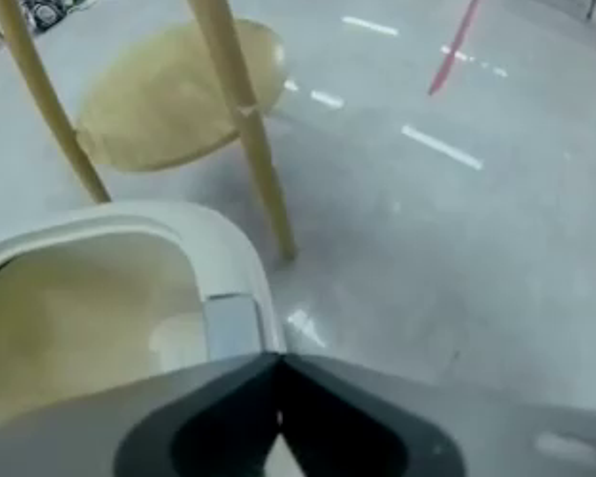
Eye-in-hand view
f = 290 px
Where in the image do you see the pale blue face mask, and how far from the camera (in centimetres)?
This image doesn't seem to have a pale blue face mask in it.
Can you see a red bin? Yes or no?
no
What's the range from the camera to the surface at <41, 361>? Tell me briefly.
The estimated depth of the surface at <41, 361> from the camera is 20.9 cm.
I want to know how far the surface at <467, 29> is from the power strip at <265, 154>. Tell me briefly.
I can't answer that: there isn't a power strip in the photo.
